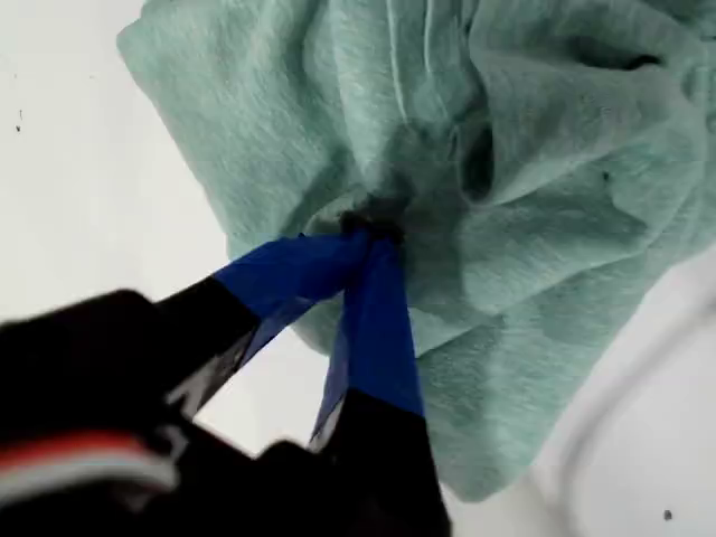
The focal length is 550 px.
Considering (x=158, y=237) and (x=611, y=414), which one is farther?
(x=158, y=237)

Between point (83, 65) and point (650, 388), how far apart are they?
0.250m

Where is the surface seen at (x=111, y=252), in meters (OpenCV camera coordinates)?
(-0.112, -0.008, 0.253)

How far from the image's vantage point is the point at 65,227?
265 mm

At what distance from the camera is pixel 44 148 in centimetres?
26.1

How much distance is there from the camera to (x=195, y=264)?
0.231m

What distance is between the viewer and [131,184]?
0.240m

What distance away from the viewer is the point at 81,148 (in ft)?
0.820

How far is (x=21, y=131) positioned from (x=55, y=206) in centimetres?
4.0

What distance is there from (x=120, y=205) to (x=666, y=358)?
218 millimetres

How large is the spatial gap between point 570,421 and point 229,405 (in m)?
0.139

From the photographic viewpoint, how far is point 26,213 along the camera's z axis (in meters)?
0.276

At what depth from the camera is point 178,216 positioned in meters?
0.231

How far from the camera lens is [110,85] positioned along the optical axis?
23.4 centimetres

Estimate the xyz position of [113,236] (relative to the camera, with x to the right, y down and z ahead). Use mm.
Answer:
(-109, -15, 251)

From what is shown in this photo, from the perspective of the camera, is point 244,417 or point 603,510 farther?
point 244,417

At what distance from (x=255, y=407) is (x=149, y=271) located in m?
0.077

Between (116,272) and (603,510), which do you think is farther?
(116,272)

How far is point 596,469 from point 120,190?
215 mm

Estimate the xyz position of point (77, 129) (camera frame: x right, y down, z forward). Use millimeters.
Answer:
(-124, -63, 248)

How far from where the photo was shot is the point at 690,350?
0.152 m
